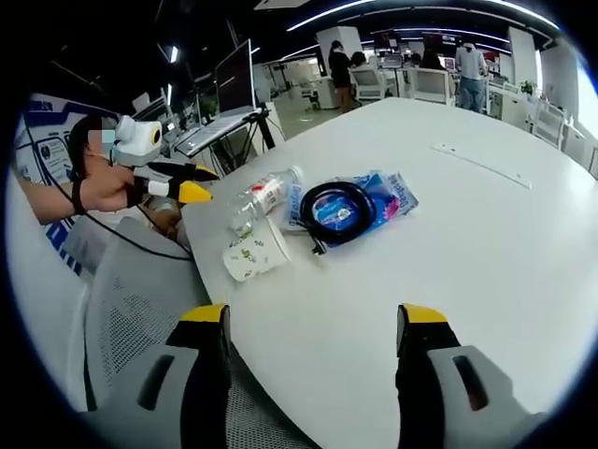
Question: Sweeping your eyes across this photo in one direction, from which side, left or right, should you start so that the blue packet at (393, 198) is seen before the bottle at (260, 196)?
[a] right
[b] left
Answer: a

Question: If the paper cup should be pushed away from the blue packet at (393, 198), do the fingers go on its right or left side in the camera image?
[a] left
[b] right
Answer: b

